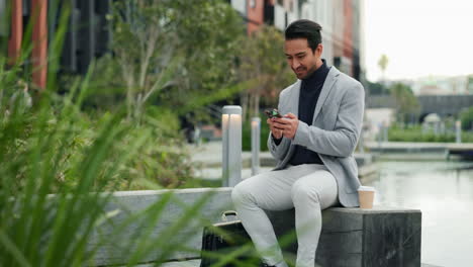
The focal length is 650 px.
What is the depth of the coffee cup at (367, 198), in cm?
312.5
